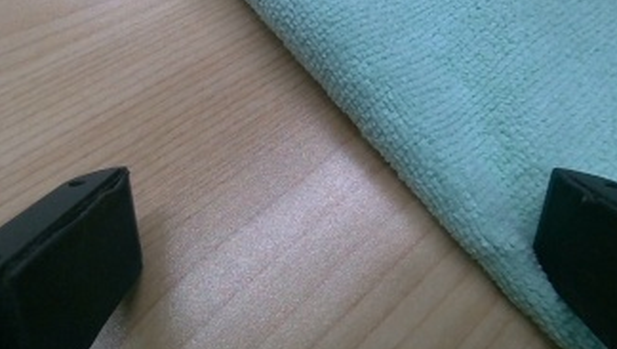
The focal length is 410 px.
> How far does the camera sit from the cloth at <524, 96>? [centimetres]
about 10.2 centimetres
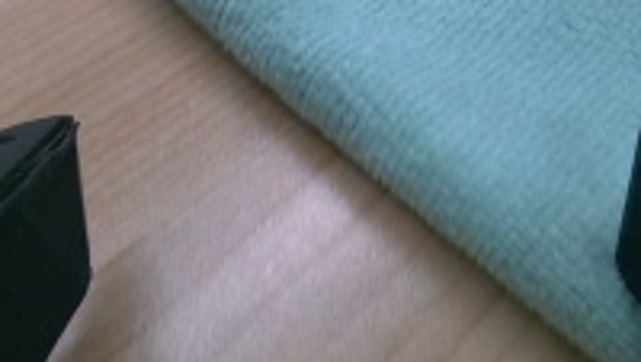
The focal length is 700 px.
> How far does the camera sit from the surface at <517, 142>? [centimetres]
about 10.9 centimetres
